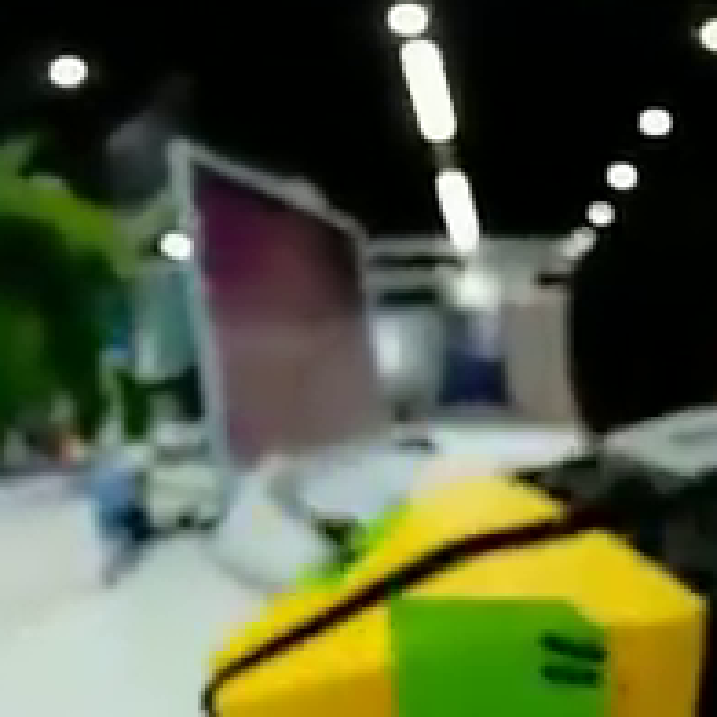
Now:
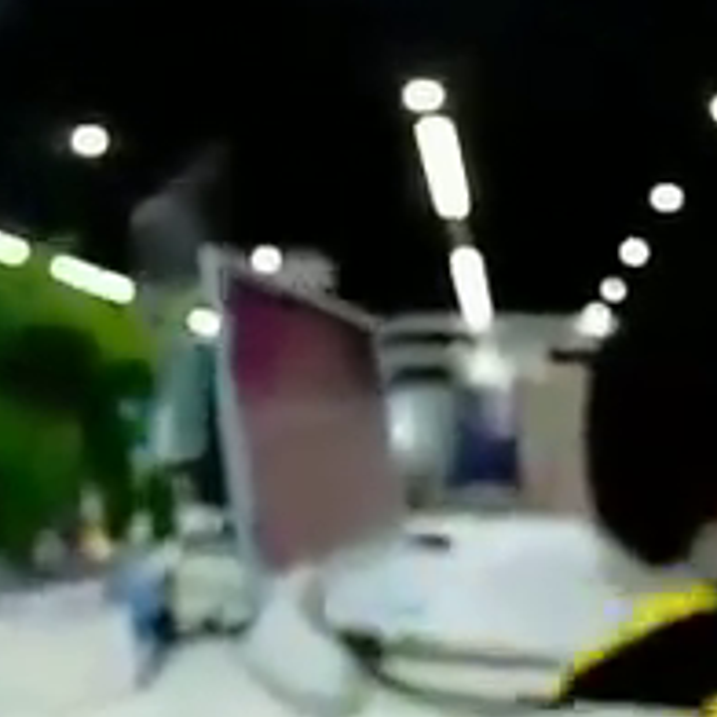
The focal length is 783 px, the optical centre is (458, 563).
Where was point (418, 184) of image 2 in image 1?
[403, 107]
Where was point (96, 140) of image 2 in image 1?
[74, 71]
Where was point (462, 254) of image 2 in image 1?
[448, 176]
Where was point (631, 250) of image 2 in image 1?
[619, 174]
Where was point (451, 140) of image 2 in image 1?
[437, 64]
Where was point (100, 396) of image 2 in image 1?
[64, 288]
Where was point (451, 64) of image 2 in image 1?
out of view
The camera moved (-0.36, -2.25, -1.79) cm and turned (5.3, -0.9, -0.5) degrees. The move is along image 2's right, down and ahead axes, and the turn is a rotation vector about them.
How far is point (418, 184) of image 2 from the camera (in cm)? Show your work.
Same point in image 1: (403, 107)
Lens distortion: too large to triangulate
Depth: about 485.3 cm
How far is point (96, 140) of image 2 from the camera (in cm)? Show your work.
Same point in image 1: (74, 71)
Lens distortion: too large to triangulate
Depth: about 361.1 cm
